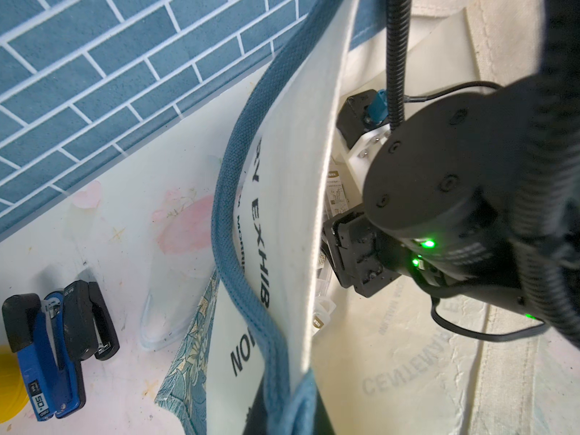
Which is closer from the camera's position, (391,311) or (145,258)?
(391,311)

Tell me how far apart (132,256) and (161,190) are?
0.11 meters

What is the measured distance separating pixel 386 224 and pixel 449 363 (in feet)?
0.90

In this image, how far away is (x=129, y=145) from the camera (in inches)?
18.05

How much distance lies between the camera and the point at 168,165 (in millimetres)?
417

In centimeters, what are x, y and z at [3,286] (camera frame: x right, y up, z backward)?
(-44.9, -9.9, -36.7)

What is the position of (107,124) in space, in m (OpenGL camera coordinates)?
(-0.306, 0.146, -0.414)

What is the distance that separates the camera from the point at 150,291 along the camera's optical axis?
1.125 ft

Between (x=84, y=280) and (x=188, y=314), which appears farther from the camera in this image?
(x=84, y=280)

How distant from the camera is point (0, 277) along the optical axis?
373 millimetres

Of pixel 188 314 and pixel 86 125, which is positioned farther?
pixel 86 125

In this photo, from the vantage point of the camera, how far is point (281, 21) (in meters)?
0.48

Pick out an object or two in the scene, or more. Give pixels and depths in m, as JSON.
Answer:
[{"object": "blue stapler", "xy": [55, 350], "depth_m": 0.301}]

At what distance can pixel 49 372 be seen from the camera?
11.12 inches

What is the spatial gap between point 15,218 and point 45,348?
0.866 feet

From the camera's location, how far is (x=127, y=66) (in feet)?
1.24

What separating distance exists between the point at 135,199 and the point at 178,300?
18.0 centimetres

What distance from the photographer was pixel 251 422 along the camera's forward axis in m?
0.06
